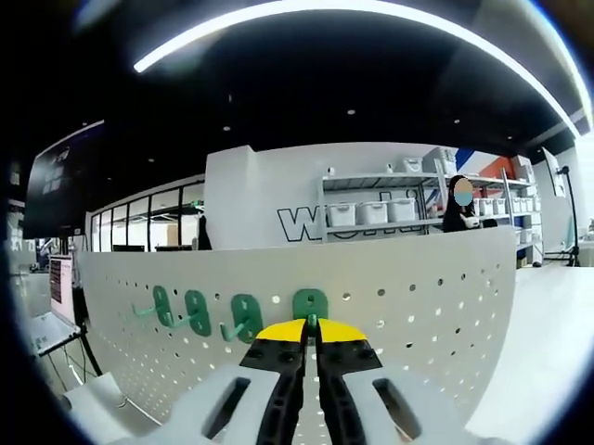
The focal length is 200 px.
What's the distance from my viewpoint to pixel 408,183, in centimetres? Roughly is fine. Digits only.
235
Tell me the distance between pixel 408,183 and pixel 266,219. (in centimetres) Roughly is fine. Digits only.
200
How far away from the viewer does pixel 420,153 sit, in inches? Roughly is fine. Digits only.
102
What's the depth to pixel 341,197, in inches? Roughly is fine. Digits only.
103
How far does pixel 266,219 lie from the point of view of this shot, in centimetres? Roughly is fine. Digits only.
266
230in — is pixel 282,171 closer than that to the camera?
Yes.
